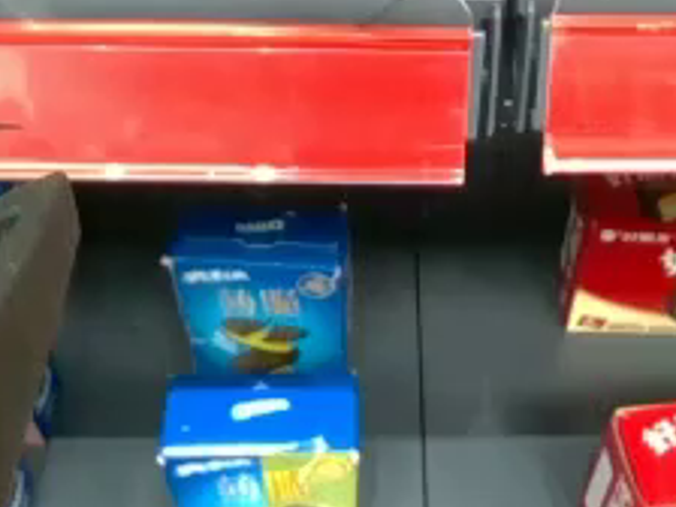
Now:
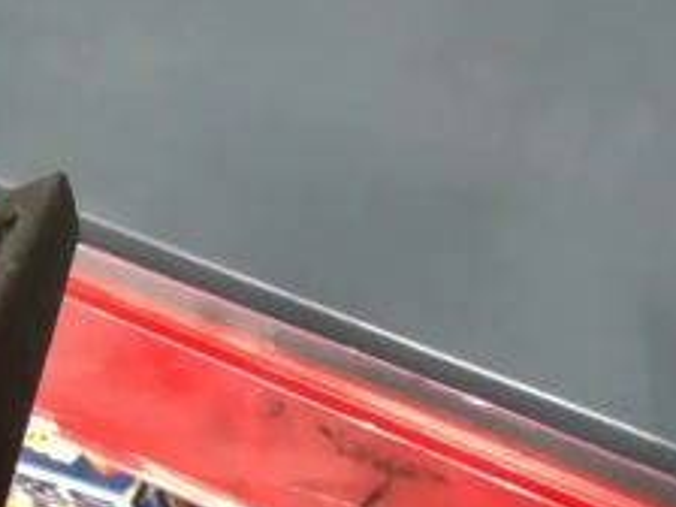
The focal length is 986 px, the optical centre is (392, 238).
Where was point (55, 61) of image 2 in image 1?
out of view
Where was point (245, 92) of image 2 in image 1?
out of view
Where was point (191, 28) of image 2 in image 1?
out of view
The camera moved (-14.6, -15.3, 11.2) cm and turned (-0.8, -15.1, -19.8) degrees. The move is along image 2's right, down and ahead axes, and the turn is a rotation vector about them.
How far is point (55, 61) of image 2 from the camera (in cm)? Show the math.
In image 1: out of view, so can't triangulate
Estimated depth ≈ 22.1 cm
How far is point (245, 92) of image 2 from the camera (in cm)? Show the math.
In image 1: out of view, so can't triangulate
Estimated depth ≈ 21.8 cm
